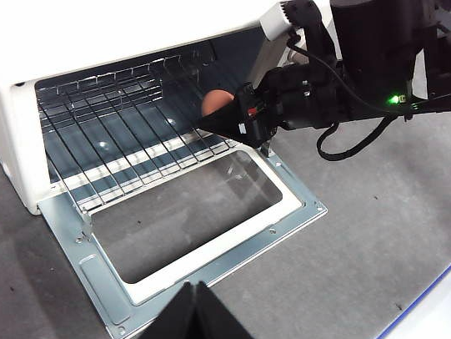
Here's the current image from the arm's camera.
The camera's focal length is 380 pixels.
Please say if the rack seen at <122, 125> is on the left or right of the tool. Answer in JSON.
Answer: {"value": "left"}
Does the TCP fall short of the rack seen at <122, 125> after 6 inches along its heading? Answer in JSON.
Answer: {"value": true}
